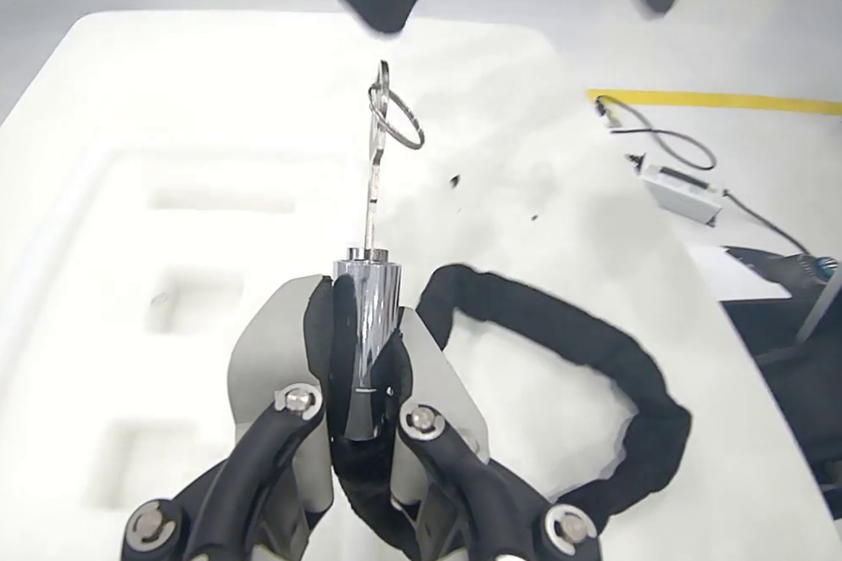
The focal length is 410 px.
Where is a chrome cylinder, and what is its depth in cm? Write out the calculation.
Pixel: (365, 280)
Opposite edges: (367, 250), (367, 439)
Span in pixels = 439 − 250 = 189 px
Physical span ≈ 5.2 cm
Distance from the camera = focal length × physical span ÷ span in pixels = 410 × 5.2 ÷ 189 = 11.3 cm
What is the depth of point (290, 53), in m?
0.449
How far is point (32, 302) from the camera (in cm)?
22.6
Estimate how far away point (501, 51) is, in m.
0.490
